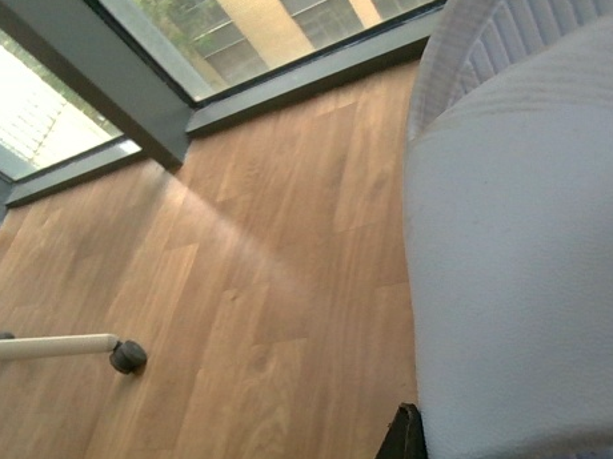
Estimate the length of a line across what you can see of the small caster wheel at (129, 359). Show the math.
True size ≈ 6.0 cm
Edges: (115, 345), (139, 369)
Size in pixels = √((139 - 115)² + (369 - 345)²) = 34 px
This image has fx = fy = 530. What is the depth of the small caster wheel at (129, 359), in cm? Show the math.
Depth = focal length × true size / size in pixels = 530 × 6.0 / 34 = 93.5 cm
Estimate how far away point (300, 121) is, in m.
1.110
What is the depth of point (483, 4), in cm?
13.4
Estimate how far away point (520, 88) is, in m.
0.097
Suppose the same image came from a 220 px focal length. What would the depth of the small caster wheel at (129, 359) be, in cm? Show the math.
Depth = focal length × true size / size in pixels = 220 × 6.0 / 34 = 38.8 cm
